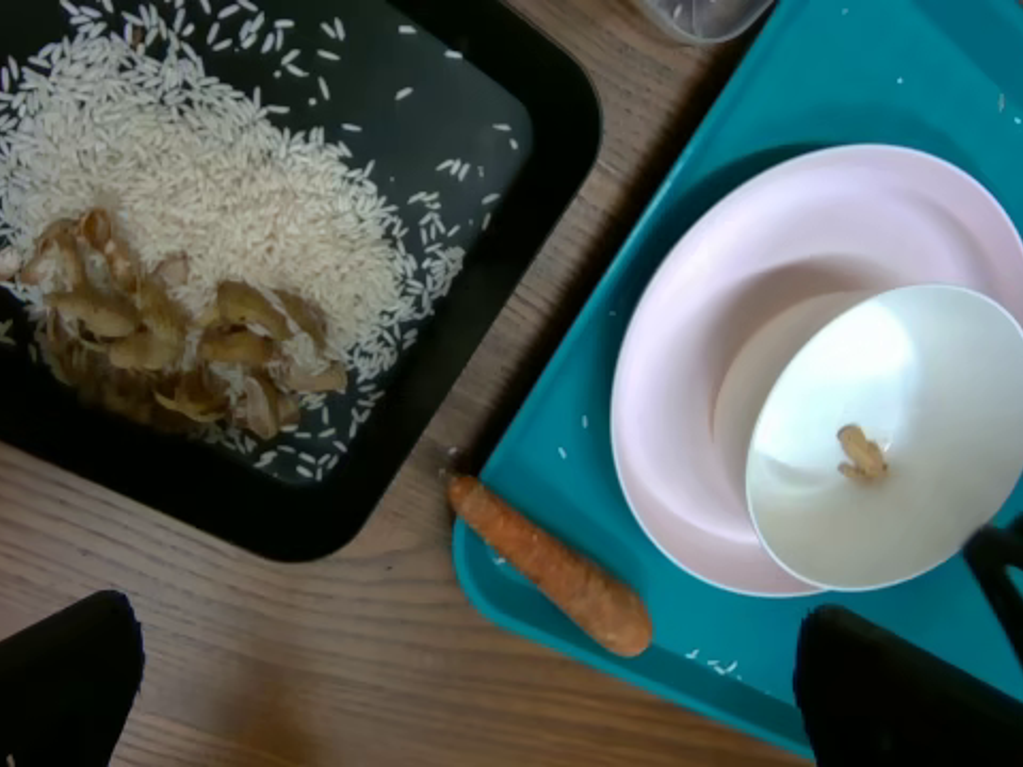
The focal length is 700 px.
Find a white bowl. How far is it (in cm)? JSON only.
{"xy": [917, 371], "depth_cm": 28.6}
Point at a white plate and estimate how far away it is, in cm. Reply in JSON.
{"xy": [864, 216], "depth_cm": 26.5}
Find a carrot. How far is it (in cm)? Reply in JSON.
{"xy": [599, 604], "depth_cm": 27.5}
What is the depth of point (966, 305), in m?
0.251
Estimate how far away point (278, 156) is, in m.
0.231
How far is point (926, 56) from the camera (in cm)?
26.3
